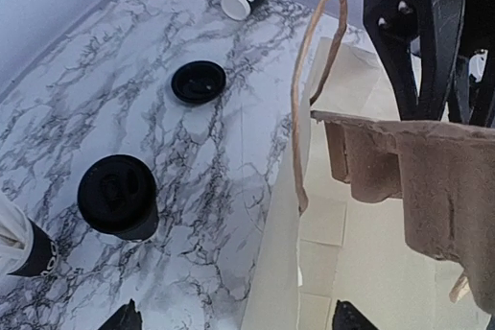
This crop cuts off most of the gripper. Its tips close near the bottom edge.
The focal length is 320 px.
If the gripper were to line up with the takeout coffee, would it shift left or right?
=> Left, that's it.
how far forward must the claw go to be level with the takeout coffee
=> Roughly 8.0 inches.
